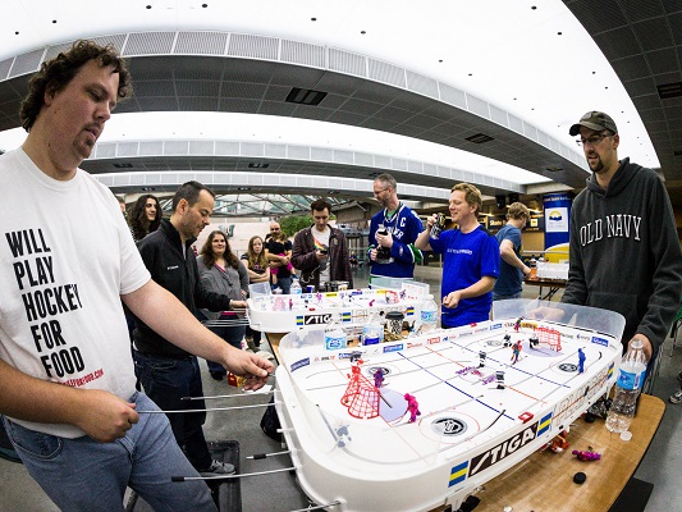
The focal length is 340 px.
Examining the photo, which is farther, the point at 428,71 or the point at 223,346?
the point at 428,71

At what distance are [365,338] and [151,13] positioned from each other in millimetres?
5102

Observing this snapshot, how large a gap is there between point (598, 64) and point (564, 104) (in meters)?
1.50

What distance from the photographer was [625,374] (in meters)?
1.22

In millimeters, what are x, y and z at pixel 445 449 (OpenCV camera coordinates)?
(255, 471, 820)

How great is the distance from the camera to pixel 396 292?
2694mm

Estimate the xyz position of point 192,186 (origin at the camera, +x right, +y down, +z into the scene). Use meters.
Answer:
(-0.86, -0.40, 1.95)

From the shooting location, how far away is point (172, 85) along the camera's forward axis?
212 inches

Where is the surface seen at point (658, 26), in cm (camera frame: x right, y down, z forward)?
(382, -276, 409)

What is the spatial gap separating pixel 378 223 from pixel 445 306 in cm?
146

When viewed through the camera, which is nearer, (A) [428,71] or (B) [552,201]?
(A) [428,71]

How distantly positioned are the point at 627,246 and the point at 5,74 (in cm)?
761

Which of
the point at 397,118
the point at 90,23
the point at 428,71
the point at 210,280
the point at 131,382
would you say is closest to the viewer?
the point at 131,382

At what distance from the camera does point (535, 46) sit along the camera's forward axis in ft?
15.9

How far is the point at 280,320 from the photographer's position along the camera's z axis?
89.1 inches

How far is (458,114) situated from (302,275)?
481cm

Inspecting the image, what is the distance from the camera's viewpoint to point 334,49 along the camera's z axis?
17.1 ft

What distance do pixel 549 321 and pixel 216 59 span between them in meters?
5.21

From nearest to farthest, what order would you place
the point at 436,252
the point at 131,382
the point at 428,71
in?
the point at 131,382 → the point at 436,252 → the point at 428,71

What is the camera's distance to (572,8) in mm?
3844

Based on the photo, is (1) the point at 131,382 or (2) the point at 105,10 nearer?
(1) the point at 131,382

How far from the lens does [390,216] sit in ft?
10.6

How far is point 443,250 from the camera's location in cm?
257
